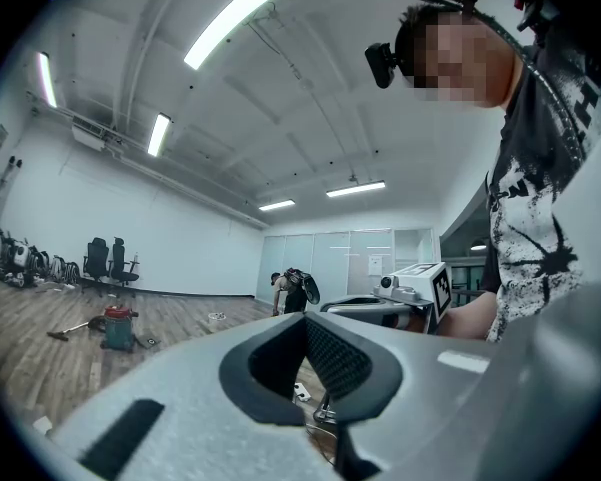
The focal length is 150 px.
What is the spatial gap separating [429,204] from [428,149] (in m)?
1.34

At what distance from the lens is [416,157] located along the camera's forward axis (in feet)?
8.68

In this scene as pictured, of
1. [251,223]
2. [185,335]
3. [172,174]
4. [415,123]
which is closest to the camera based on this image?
[185,335]

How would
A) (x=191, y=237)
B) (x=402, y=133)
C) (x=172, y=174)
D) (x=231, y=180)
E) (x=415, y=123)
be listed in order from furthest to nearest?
(x=231, y=180), (x=191, y=237), (x=172, y=174), (x=402, y=133), (x=415, y=123)

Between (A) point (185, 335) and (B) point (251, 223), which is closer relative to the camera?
(A) point (185, 335)

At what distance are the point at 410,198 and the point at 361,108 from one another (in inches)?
98.98

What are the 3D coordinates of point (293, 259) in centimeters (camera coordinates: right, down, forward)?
(-22.7, 62.0, 490.4)

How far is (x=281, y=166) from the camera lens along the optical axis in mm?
3887

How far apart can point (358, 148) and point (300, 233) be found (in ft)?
9.95

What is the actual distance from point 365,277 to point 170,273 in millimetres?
5196

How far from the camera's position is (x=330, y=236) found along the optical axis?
440.7cm

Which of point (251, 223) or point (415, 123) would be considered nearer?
point (415, 123)

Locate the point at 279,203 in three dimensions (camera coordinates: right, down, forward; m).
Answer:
(-0.564, -0.998, 3.991)

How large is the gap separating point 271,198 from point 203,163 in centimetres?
249.7

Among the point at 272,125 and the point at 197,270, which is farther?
the point at 197,270

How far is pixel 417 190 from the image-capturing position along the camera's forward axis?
3271mm

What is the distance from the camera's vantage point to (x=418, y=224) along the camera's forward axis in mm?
3170

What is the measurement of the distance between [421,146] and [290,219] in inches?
171.98

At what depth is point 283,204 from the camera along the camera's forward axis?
397.4cm

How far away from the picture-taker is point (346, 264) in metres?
3.94

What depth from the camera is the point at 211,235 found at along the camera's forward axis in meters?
4.42

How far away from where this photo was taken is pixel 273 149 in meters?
3.33

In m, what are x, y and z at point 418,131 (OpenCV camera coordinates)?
(2.354, -2.177, 2.168)
